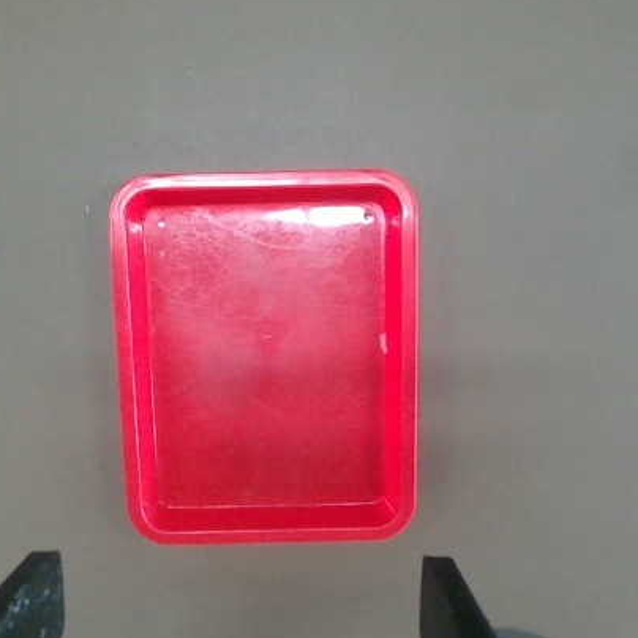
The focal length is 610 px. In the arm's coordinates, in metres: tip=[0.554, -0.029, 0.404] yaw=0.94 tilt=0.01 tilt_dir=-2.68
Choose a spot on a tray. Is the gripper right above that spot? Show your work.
Tray: pixel (264, 357)
Where the gripper would land: (277, 362)
Offset right in the image ≈ -0.011 m
Offset up in the image ≈ 0.005 m
Image right, in the arm's axes = (cos(yaw), sin(yaw)) = (cos(0.94), sin(0.94)) = (0.590, 0.808)
Image up, in the arm's axes = (-sin(yaw), cos(yaw)) = (-0.808, 0.590)
Move = offset right × image right + offset up × image up = -0.011 × (0.590, 0.808) + 0.005 × (-0.808, 0.590) = (-0.011, -0.006) m
Target = tip + move = (0.554, -0.029) + (-0.011, -0.006) = (0.543, -0.035) m
Length of the move = √((-0.011)² + (-0.006)²) = 0.013 m
Lined up (within 0.02 m)? 0.013 < 0.02, so yes
